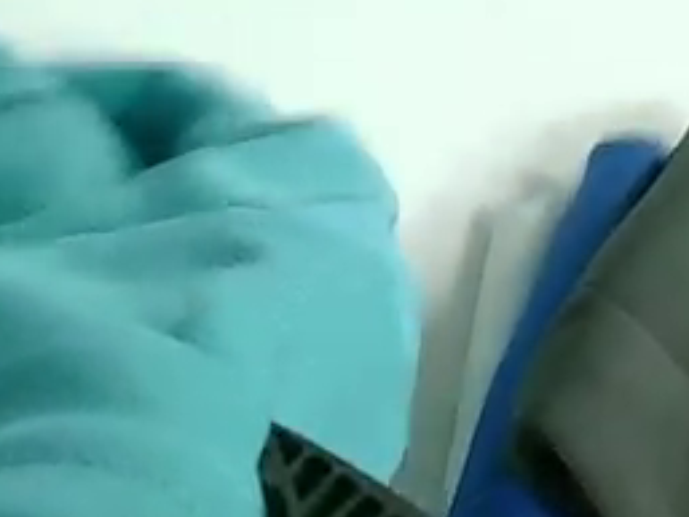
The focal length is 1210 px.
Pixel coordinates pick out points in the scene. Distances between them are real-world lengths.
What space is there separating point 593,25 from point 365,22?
7.5cm

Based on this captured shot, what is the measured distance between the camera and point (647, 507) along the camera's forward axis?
0.223m

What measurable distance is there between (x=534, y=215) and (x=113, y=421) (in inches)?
7.48

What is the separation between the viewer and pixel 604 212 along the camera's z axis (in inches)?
11.16

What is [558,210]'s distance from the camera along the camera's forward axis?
1.023 ft

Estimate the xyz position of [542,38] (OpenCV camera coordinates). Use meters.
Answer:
(0.054, -0.060, 0.334)

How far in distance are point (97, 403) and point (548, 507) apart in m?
0.127

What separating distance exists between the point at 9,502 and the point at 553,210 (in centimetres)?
22.3

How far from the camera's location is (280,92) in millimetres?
286

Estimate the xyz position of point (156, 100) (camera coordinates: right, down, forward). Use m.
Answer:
(-0.036, -0.031, 0.233)

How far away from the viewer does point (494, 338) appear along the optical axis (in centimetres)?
27.7

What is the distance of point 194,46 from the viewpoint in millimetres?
280

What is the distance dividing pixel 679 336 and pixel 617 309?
0.046 feet

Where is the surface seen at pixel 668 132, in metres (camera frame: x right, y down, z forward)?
(0.090, -0.035, 0.343)

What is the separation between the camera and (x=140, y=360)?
0.124 metres

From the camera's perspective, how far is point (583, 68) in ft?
1.105

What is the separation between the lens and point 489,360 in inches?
10.81
